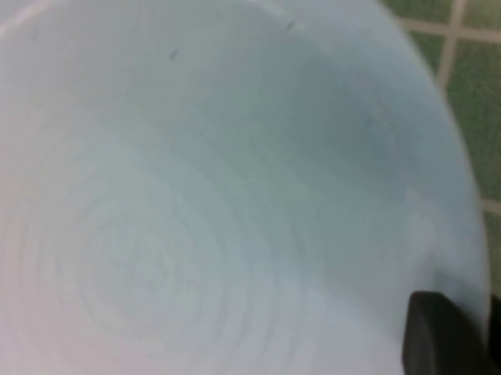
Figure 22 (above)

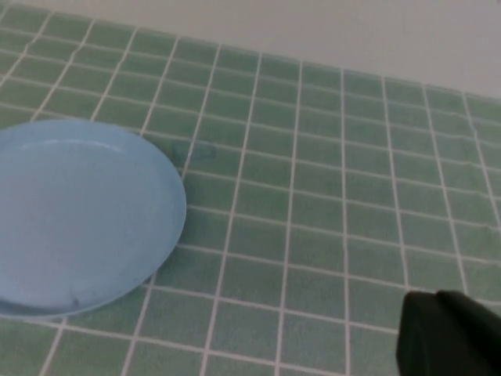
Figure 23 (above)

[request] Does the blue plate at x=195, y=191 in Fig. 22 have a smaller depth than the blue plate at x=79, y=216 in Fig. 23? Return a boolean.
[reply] True
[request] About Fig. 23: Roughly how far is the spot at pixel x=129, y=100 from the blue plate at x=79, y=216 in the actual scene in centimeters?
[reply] 15.0cm.
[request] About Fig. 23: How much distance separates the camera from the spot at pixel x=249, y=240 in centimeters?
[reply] 38.8cm.
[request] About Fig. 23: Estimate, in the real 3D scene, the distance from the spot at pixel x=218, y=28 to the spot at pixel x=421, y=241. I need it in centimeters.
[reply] 32.2cm.
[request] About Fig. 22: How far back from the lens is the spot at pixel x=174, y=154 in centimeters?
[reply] 14.3cm.
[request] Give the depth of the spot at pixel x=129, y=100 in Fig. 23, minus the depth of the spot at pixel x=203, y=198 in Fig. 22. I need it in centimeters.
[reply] 33.7cm.
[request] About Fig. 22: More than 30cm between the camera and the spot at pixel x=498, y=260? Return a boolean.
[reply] False
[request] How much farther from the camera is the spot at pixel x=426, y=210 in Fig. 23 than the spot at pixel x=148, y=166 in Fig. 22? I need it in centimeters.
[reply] 29.9cm.
